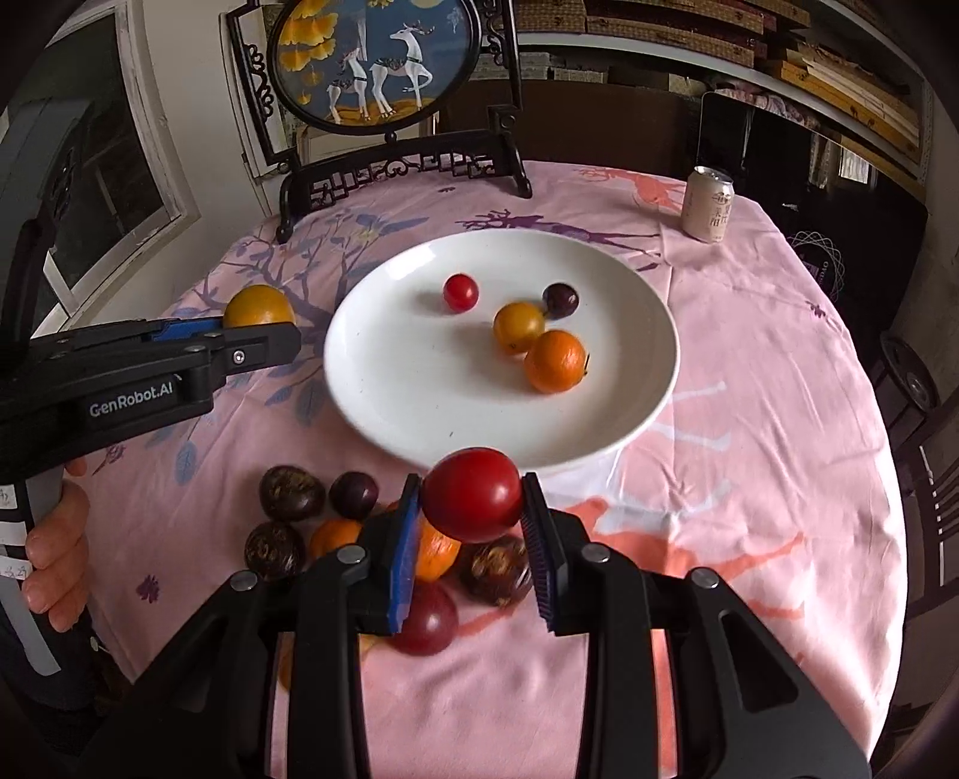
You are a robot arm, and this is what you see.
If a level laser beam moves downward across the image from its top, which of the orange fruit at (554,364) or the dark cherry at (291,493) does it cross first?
the orange fruit
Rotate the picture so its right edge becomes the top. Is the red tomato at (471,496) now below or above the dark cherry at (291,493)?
above
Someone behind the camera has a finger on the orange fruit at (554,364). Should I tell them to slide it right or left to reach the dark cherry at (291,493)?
left
